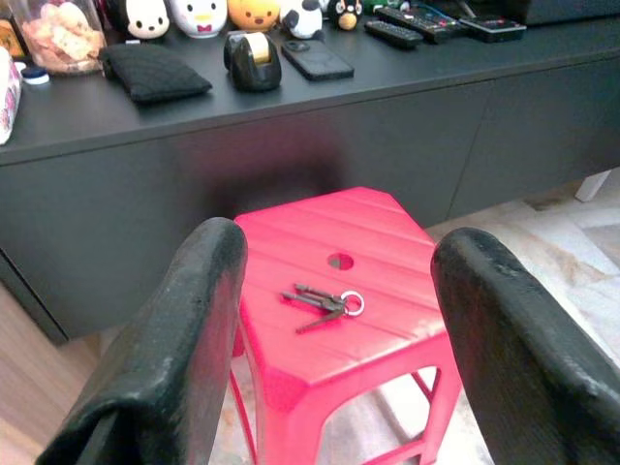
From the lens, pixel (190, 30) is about 713 mm away.
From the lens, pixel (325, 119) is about 580 mm away.
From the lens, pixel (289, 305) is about 444 mm away.
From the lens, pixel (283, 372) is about 388 mm away.
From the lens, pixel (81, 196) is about 498 mm away.
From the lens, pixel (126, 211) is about 538 mm away.
